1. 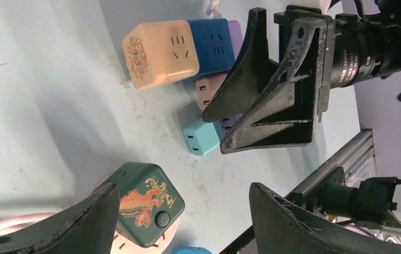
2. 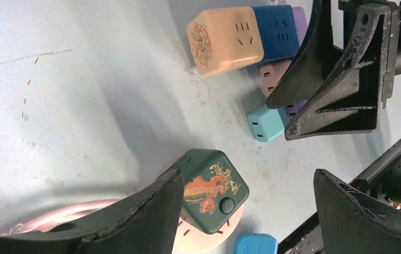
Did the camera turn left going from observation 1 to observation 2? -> yes
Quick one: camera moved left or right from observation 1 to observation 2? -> left
